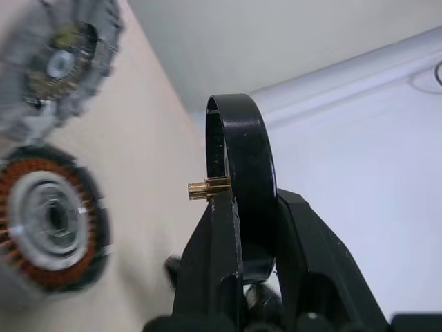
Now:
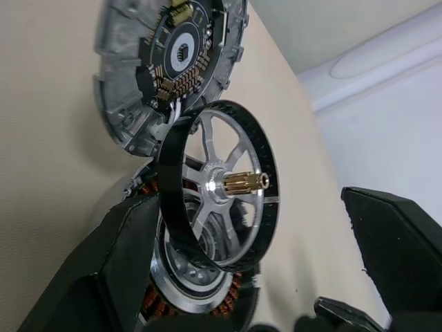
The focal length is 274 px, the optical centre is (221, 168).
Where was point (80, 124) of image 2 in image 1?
out of view
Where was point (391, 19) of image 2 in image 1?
[261, 76]
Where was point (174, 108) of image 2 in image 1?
[55, 104]
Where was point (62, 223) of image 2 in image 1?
out of view
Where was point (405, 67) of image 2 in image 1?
[271, 115]
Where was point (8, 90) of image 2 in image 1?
out of view
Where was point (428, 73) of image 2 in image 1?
[286, 122]
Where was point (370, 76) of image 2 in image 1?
hidden
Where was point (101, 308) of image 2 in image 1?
on the gripper
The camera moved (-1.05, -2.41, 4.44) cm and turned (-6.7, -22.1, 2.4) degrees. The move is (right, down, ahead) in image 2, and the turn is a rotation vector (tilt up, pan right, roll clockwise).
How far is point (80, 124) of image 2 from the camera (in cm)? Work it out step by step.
Match in image 1: out of view, so can't triangulate
Depth ~ 13.2 cm
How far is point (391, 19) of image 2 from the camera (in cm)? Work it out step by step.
Match in image 1: (261, 76)
Lens distortion: small
Without the rotation = (261, 76) rotated by (6.7, 22.1, -2.4) degrees = (382, 17)
Disparity in x = 382 - 391 = -9 px, too small to triangulate
Depth ~ 86.6 cm
